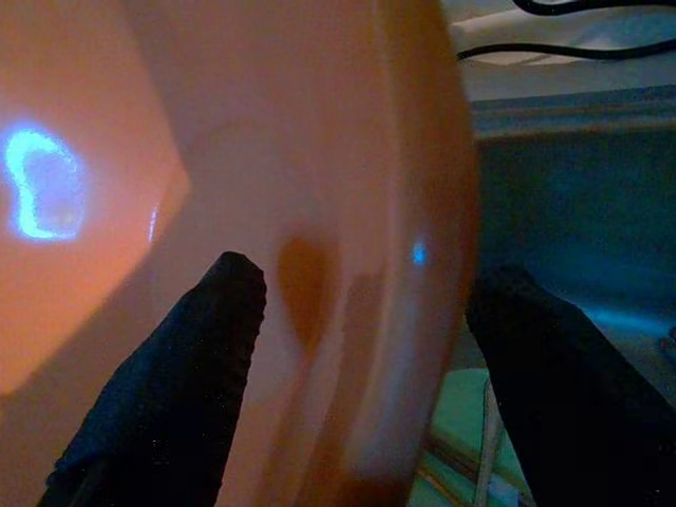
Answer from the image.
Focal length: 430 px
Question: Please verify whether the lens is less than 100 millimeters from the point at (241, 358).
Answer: yes

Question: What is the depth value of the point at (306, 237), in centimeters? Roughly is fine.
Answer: about 11 centimeters

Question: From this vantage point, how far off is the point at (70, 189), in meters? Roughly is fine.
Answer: about 0.16 meters

